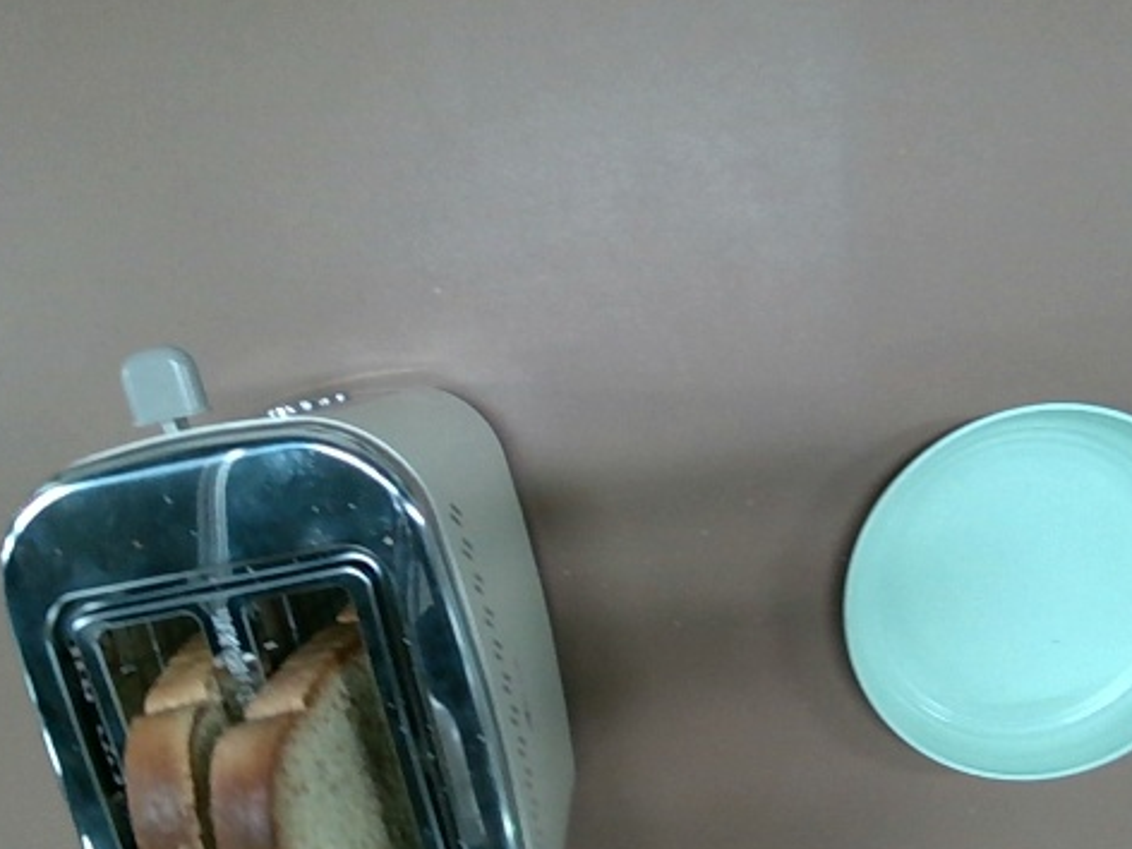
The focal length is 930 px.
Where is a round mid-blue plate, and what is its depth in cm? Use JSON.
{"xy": [1046, 567], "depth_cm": 48.4}
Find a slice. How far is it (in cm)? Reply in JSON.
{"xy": [308, 783], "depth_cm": 29.4}
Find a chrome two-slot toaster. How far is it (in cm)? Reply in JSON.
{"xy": [365, 507], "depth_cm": 29.5}
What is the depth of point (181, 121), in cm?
44.1
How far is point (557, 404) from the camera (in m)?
0.470
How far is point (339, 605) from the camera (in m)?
0.324
